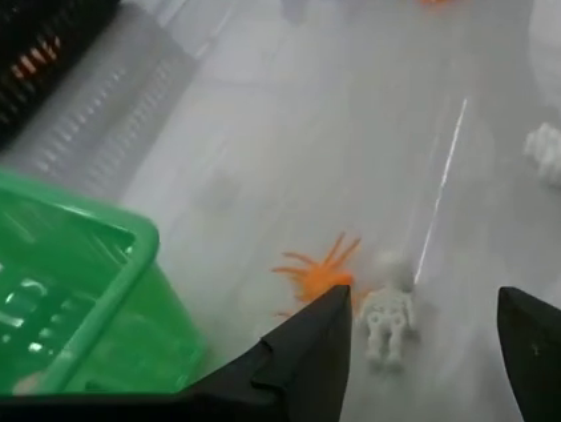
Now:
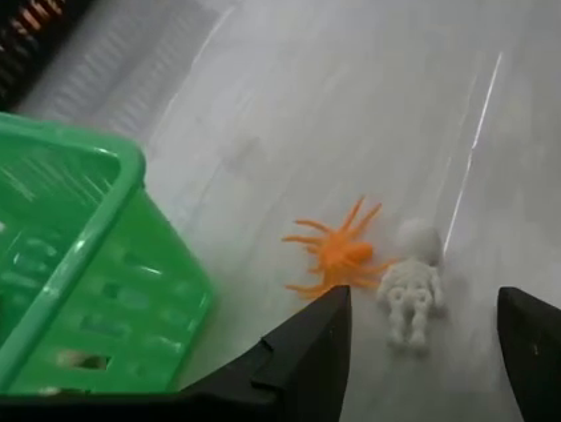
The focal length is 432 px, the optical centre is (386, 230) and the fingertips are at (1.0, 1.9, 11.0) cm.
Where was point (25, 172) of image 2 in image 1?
[32, 222]
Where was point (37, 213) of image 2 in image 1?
[36, 256]
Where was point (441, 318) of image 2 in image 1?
[414, 339]
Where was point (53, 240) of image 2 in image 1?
[48, 282]
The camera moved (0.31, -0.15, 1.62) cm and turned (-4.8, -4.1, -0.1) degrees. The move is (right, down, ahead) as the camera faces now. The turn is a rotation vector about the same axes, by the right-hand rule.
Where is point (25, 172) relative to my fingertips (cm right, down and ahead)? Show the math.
Same point in image 1: (32, 222)
Lens distortion: small
Without the rotation = (32, 222) rotated by (4.8, 4.1, 0.1) degrees = (79, 186)
Disparity in x = 79 - 25 = 54 px
Pixels from centre = 79 - 386 = -307 px
Depth = (focal length · move right - pixels from centre · move ahead) / disparity = (432 · 0.31 - (-307) · 1.62) / 54 = (133.92 - (-497.34)) / 54 = 631.26 / 54 = 11.7 cm
Right of the camera = (x - centre x) · depth / focal length = (25 - 386) · 11.7 / 432 = -9.8 cm
Down from the camera = (y - centre y) · depth / focal length = (172 - 230) · 11.7 / 432 = -1.6 cm
From the fingertips = (right, down, depth) - fingertips = (-9.8, -1.6, 11.7) - (1.0, 1.9, 11.0) = (-10.8, -3.5, 0.7) cm
Between the fingers? no
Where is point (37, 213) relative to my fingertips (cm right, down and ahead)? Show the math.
Same point in image 1: (36, 256)
Lens distortion: small
Without the rotation = (36, 256) rotated by (4.8, 4.1, 0.1) degrees = (85, 219)
Disparity in x = 85 - 37 = 48 px
Pixels from centre = 85 - 386 = -301 px
Depth = (focal length · move right - pixels from centre · move ahead) / disparity = (432 · 0.31 - (-301) · 1.62) / 48 = (133.92 - (-487.62)) / 48 = 621.54 / 48 = 12.9 cm
Right of the camera = (x - centre x) · depth / focal length = (37 - 386) · 12.9 / 432 = -10.4 cm
Down from the camera = (y - centre y) · depth / focal length = (213 - 230) · 12.9 / 432 = -0.5 cm
From the fingertips = (right, down, depth) - fingertips = (-10.4, -0.5, 12.9) - (1.0, 1.9, 11.0) = (-11.4, -2.4, 1.9) cm
Between the fingers? no
